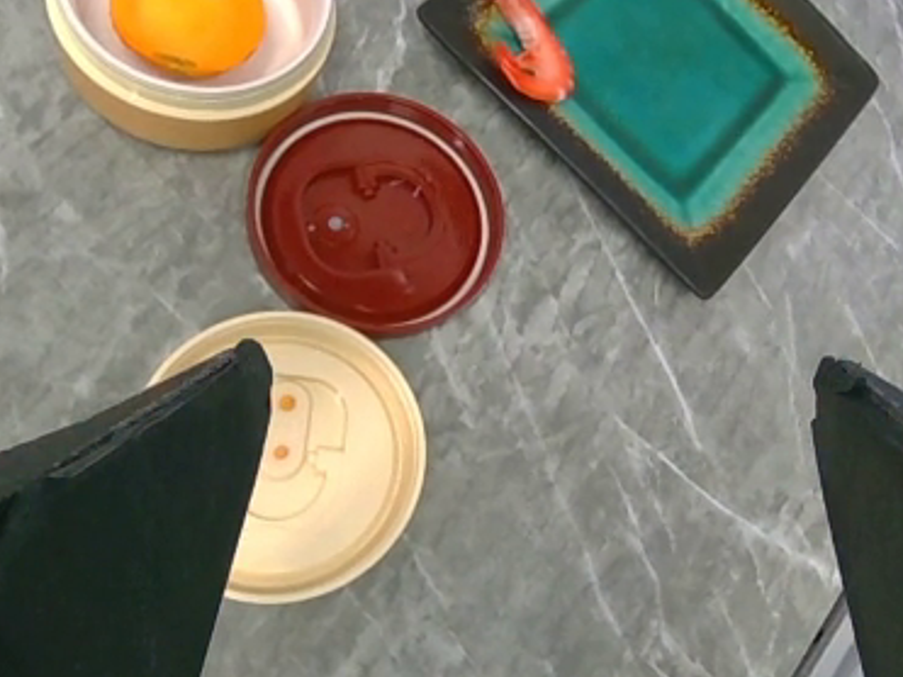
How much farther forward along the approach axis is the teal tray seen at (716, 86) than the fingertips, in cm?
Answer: around 34.6 centimetres
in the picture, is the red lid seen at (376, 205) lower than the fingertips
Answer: no
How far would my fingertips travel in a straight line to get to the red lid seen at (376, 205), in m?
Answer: around 0.316 metres
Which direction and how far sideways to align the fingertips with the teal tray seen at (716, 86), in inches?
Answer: 3.2 inches right
